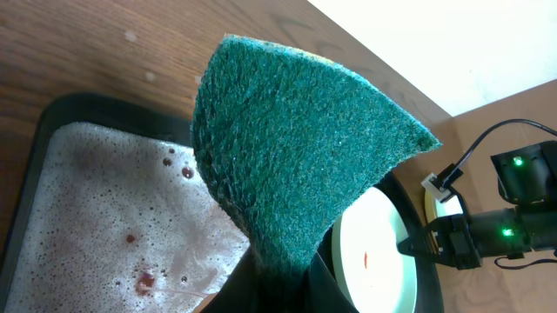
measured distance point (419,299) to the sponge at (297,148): 483 millimeters
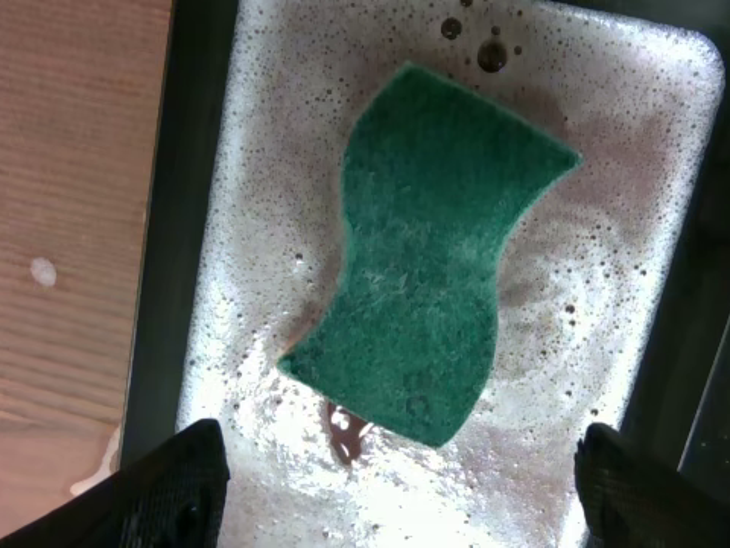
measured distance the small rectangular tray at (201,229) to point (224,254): 12 millimeters
